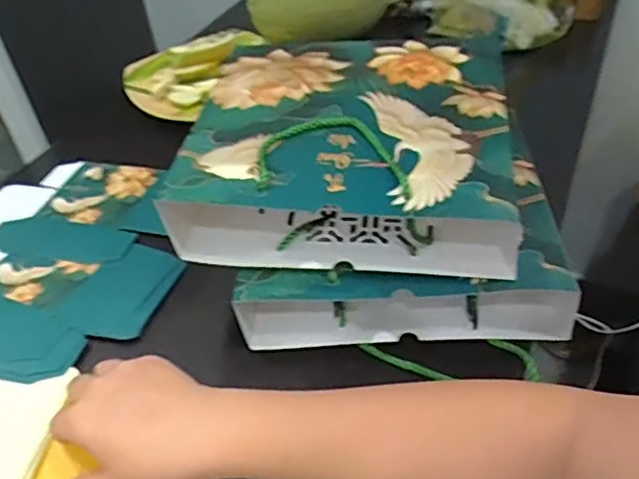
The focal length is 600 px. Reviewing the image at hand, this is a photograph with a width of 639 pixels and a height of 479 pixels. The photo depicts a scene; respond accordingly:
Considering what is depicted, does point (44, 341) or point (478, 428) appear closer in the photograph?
point (478, 428)

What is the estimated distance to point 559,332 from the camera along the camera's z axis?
473 mm

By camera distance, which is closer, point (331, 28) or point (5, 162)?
point (331, 28)

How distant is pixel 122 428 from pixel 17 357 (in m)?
0.189

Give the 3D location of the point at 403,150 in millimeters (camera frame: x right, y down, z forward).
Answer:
(63, -67, 453)

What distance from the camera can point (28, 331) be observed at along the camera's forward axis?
516 millimetres

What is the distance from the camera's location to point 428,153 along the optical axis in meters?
0.449

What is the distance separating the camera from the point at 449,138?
0.457 metres

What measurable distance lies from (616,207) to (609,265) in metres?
0.124

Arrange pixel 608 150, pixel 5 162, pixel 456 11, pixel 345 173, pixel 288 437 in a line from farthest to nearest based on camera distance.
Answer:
pixel 5 162 → pixel 608 150 → pixel 456 11 → pixel 345 173 → pixel 288 437

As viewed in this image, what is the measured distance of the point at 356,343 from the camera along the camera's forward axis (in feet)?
1.585

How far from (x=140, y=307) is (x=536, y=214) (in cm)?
34.1

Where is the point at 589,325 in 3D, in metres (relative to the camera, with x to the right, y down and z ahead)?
(0.401, 0.127, 0.890)

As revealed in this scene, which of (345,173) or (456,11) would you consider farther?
(456,11)

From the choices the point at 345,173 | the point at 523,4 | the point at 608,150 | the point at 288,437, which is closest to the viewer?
the point at 288,437

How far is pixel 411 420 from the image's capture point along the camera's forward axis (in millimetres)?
370

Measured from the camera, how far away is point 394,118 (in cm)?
47.7

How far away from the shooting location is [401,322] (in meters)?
0.491

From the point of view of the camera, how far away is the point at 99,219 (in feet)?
2.035

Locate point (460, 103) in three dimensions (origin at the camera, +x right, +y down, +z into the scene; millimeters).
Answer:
(114, -110, 487)

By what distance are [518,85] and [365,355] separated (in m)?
0.637

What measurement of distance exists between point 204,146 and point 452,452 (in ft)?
0.926
